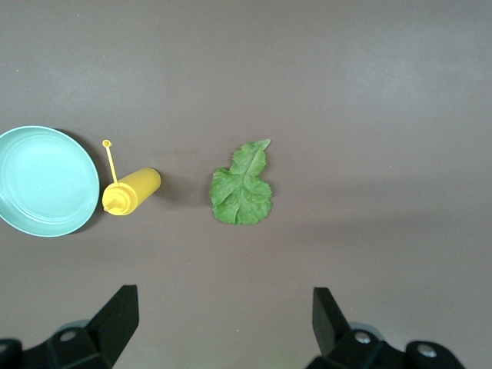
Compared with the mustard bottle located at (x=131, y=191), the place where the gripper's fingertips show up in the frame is lower.
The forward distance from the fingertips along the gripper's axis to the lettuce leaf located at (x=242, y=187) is 38.3 centimetres.
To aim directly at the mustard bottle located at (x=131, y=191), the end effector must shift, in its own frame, up.
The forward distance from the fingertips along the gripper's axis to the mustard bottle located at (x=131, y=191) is 25.4 centimetres.
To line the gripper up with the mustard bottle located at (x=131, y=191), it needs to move 14.8 centimetres to the left.
